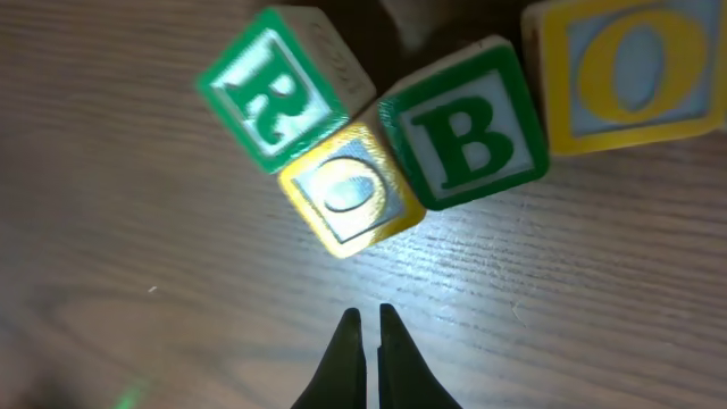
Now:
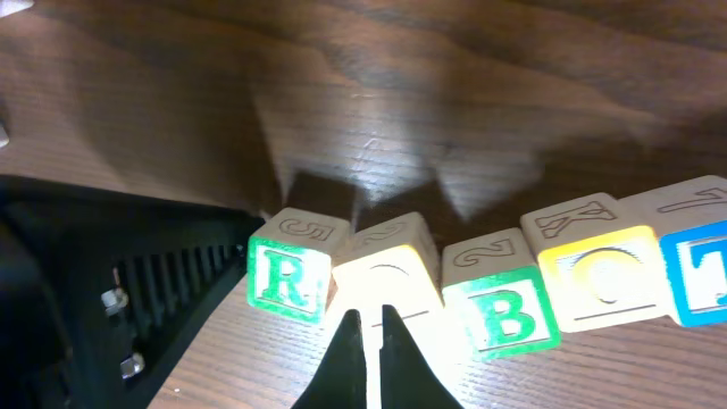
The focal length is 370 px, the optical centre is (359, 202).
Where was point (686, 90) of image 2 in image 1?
out of view
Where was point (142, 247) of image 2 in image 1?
moved
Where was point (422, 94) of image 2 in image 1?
out of view
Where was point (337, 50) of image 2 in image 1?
out of view
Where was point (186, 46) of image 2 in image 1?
out of view
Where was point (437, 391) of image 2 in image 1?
on the gripper
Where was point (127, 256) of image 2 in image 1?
moved
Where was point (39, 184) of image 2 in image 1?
moved
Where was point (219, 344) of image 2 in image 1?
[195, 230]
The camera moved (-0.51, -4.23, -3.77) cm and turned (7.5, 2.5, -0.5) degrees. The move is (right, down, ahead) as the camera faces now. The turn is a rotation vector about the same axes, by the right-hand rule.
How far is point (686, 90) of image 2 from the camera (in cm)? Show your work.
In image 1: out of view, so can't triangulate
Depth by eye ~ 11.1 cm
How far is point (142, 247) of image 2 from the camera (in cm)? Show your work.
In image 1: it moved, so can't triangulate
Depth by eye ~ 9.8 cm
